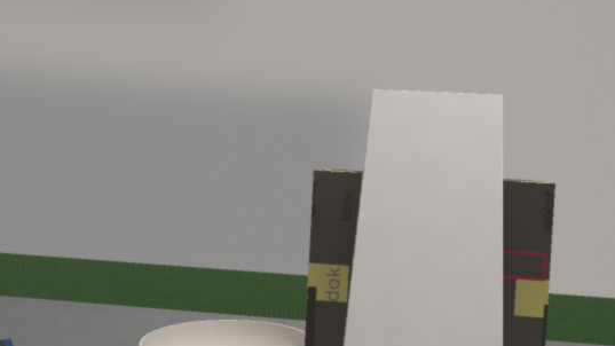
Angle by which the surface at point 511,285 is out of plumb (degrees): 0
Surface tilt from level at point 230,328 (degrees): 84
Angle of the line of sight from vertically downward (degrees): 89
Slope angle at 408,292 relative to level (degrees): 60
